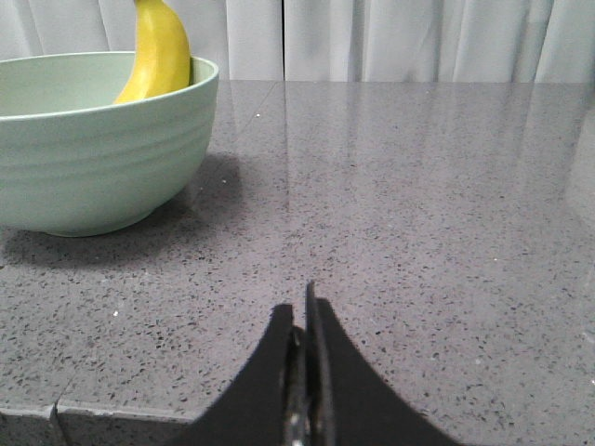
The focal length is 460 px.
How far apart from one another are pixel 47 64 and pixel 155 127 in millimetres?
188

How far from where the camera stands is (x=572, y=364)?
203mm

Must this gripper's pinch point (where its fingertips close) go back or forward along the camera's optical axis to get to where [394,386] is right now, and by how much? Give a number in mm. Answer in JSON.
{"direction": "forward", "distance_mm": 77}

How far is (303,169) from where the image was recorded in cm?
40.7

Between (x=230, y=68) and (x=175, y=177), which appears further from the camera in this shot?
(x=230, y=68)

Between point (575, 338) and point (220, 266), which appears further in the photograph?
point (220, 266)

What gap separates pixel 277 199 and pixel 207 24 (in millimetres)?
477

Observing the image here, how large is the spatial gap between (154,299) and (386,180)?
0.216 meters

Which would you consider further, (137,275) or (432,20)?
(432,20)

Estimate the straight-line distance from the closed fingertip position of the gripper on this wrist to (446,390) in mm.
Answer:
105

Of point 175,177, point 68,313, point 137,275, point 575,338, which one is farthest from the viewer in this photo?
point 175,177

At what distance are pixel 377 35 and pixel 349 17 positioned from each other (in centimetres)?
5.0

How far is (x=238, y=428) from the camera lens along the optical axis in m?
0.064

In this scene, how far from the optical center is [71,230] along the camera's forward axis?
0.282 metres

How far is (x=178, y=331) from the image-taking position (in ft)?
0.739

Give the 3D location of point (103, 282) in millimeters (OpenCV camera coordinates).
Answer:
(-108, 40, 262)

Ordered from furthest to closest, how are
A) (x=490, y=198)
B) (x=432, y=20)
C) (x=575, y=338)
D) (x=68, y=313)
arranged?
1. (x=432, y=20)
2. (x=490, y=198)
3. (x=68, y=313)
4. (x=575, y=338)

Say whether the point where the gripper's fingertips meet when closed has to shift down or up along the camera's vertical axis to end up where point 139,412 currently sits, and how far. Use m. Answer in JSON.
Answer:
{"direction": "down", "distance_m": 0.048}

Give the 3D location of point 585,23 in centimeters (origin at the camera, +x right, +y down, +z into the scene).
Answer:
(40.6, -26.3, 64.3)

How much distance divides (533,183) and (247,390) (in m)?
0.361

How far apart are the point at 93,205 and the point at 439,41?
0.589 meters

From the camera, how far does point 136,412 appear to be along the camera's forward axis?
18.5 centimetres

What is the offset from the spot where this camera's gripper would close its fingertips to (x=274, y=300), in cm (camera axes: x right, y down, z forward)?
(-1.4, 1.5, 12.8)

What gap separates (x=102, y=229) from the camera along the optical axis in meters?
0.294

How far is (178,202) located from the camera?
35.1cm

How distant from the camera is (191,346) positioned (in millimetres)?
216

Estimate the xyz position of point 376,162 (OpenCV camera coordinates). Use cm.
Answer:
(7.6, -4.6, 42.1)
